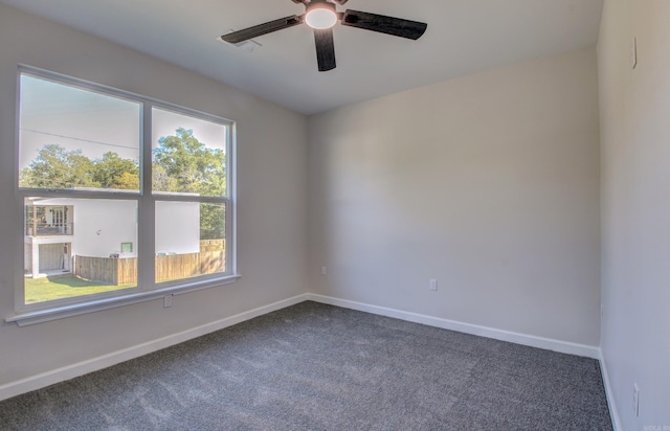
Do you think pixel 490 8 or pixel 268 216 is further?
pixel 268 216

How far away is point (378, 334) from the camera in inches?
131

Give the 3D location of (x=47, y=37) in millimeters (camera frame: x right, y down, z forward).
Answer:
(-2119, -1316, 2367)

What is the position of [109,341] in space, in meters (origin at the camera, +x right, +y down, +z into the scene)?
(-1.87, 1.05, 2.66)

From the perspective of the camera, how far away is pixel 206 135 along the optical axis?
3510 mm

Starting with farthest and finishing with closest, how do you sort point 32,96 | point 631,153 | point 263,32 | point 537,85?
point 537,85 > point 32,96 > point 263,32 > point 631,153

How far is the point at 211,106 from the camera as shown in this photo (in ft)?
11.3

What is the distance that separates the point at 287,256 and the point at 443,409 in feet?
9.11

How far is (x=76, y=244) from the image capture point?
102 inches

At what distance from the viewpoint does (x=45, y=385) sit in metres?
2.30

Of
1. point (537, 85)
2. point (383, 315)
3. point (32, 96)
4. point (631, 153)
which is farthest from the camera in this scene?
point (383, 315)

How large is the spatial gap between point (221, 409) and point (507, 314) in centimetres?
266

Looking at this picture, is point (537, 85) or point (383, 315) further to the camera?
point (383, 315)

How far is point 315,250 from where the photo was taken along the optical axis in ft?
15.2

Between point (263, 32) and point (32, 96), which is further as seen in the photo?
point (32, 96)

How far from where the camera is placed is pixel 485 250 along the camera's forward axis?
3.26 m

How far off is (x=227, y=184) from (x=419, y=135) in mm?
2272

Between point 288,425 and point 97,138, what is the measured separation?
2.66 meters

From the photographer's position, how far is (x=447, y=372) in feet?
8.27

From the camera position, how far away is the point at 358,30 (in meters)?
2.53

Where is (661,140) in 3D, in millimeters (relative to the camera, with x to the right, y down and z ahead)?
(1116, -256, 1099)

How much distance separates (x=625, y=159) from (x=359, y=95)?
278cm

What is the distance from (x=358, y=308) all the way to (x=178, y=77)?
130 inches
